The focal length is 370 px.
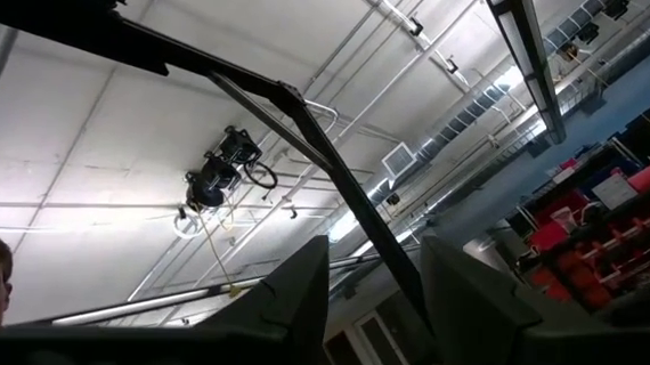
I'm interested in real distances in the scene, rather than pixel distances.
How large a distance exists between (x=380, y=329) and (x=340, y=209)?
1730 mm

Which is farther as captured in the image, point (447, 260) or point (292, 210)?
point (292, 210)

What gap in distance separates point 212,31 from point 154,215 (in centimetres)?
175.4

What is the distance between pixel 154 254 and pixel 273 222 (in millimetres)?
1259

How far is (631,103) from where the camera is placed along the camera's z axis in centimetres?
400.8

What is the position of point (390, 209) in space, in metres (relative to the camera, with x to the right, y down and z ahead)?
(0.929, 0.379, 5.195)

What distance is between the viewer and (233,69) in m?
0.72

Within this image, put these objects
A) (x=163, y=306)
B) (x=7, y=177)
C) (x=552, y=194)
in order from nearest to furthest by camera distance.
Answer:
1. (x=7, y=177)
2. (x=163, y=306)
3. (x=552, y=194)

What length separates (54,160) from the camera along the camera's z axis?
233.1 cm

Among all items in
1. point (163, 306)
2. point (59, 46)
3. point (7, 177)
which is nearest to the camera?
point (59, 46)

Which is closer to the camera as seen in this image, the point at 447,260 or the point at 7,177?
the point at 447,260

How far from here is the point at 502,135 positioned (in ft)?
14.98

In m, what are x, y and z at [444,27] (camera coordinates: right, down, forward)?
(0.998, -1.292, 3.061)

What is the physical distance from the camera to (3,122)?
6.564 feet

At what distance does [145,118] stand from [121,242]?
1.42 meters

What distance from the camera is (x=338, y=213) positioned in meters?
4.77

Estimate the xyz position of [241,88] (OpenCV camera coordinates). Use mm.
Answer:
(-169, -190, 756)

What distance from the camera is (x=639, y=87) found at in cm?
399.6

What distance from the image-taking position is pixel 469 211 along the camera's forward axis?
16.941 ft

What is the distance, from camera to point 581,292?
2088 millimetres

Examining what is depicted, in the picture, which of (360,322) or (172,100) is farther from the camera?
(360,322)

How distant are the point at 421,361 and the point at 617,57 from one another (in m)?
4.23

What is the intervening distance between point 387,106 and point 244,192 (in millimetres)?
1602
